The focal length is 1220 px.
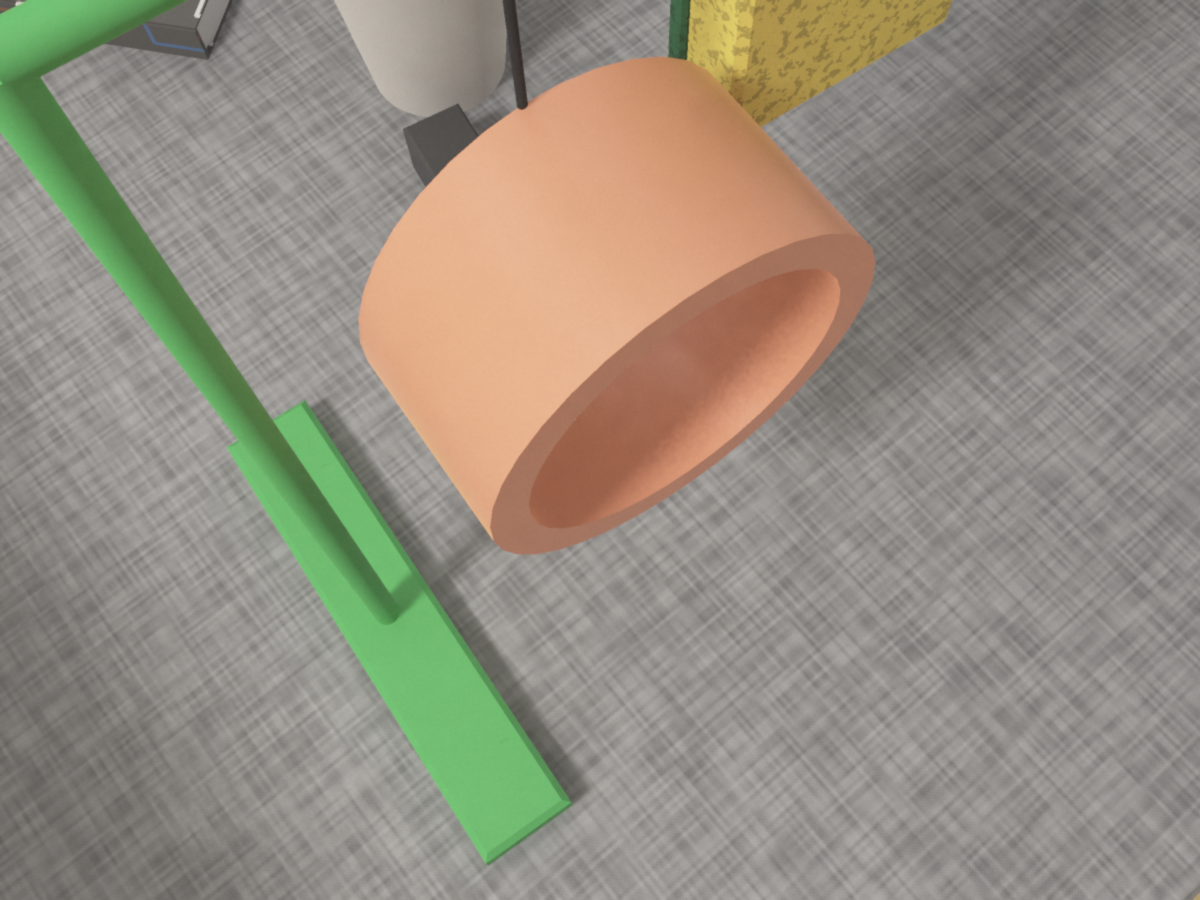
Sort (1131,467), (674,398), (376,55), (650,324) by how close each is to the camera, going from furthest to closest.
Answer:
(376,55) > (1131,467) > (674,398) > (650,324)

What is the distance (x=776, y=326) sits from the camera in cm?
26.9

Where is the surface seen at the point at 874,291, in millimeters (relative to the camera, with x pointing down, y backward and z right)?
(-56, -432, 98)

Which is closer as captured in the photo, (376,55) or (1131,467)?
(1131,467)

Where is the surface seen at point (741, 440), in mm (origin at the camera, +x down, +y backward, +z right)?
(-2, -284, 33)

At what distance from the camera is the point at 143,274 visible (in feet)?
0.604

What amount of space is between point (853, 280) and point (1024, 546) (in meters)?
0.188

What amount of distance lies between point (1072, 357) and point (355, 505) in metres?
0.249

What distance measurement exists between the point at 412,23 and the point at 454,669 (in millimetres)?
215

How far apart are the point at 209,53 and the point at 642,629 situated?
28.6 centimetres

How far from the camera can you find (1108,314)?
42.6 cm

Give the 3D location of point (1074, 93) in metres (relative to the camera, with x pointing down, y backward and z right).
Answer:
(-0.136, -0.463, 0.181)

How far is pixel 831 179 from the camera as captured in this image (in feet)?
1.478

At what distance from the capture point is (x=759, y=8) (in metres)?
0.233

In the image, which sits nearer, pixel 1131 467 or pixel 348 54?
pixel 1131 467

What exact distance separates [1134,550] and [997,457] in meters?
0.052

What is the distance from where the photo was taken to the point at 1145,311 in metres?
0.426

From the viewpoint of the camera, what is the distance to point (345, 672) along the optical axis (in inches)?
15.15

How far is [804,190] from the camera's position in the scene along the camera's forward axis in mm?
222

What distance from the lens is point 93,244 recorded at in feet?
0.573

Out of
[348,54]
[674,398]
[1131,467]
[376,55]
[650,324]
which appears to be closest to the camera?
[650,324]

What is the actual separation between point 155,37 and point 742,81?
31.1cm

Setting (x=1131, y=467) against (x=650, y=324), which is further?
(x=1131, y=467)
